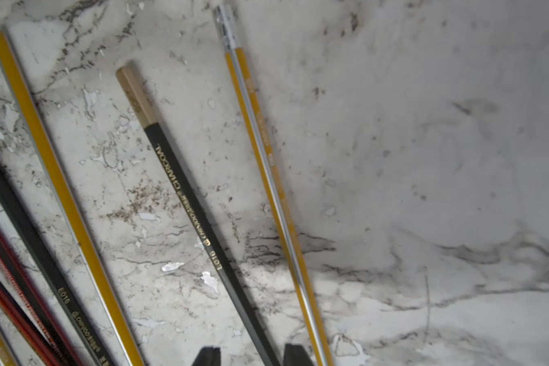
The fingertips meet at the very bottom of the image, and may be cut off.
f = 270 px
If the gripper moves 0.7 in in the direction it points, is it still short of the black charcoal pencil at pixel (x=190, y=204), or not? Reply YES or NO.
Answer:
YES
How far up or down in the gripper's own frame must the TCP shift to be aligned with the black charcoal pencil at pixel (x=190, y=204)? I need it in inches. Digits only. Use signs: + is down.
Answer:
-1.4
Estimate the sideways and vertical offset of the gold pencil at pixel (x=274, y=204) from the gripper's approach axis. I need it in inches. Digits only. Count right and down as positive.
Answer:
0.5, -1.5
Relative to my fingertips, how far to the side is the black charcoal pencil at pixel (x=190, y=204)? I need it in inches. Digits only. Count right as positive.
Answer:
-1.0
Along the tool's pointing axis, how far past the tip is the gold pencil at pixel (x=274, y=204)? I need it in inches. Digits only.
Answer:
1.7
